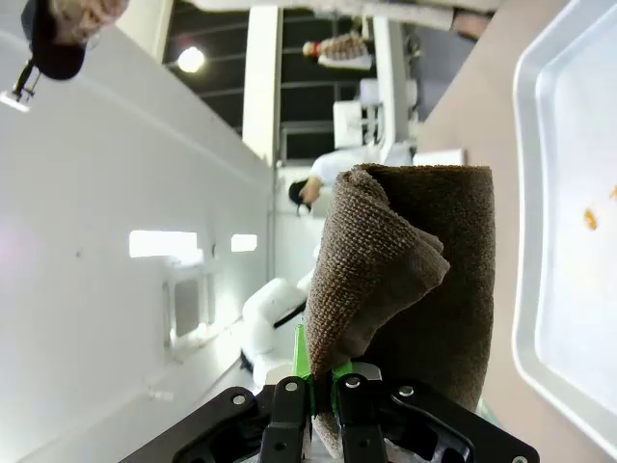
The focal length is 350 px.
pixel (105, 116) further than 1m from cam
yes
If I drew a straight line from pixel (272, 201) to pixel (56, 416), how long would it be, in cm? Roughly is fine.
Around 484cm.
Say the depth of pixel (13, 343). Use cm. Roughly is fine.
Depth: 118cm.
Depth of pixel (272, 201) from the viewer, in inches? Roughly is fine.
It's roughly 231in from the lens.
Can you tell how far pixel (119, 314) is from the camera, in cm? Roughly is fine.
It's 209cm away.
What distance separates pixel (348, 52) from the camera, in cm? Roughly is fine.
About 446cm.
